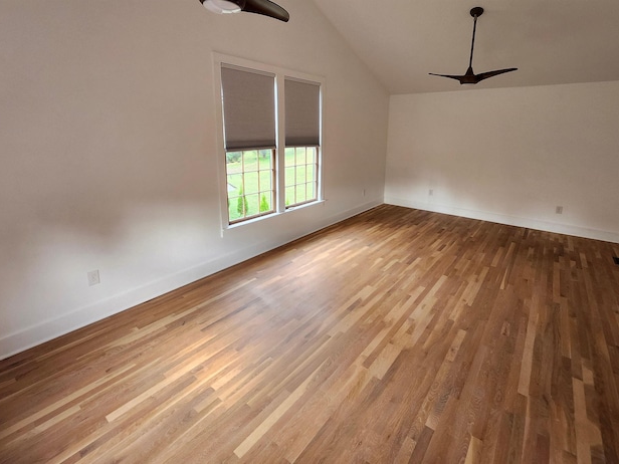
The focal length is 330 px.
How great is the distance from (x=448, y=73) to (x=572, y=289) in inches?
140

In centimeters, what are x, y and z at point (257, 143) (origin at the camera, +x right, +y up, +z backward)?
(-60, 104, -382)

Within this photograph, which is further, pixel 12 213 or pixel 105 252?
pixel 105 252

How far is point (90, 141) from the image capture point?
8.19 ft

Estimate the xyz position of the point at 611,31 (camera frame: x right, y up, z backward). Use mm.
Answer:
(3247, 2155, -3483)

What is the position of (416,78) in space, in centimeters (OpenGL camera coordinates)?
(183, 262, -558)

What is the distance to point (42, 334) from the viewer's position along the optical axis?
248cm

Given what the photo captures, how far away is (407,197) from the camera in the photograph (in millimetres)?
6801

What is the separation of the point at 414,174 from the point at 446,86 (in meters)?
1.67

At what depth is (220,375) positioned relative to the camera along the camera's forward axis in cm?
216

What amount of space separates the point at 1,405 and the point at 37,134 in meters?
1.71

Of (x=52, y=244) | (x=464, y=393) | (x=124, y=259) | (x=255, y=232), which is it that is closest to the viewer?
(x=464, y=393)

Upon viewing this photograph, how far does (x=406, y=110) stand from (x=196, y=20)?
14.9ft

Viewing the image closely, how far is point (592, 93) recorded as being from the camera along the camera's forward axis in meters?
4.62

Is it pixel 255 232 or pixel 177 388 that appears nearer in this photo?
pixel 177 388

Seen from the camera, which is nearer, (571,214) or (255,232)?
(255,232)

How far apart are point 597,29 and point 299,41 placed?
329cm

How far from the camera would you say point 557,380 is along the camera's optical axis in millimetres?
2125

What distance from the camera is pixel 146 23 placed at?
8.72 ft

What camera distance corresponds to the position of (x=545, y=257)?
13.8 feet

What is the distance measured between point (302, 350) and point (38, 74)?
2.60 m

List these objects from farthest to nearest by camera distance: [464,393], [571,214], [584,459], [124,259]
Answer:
[571,214] → [124,259] → [464,393] → [584,459]

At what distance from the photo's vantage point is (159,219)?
3055 millimetres
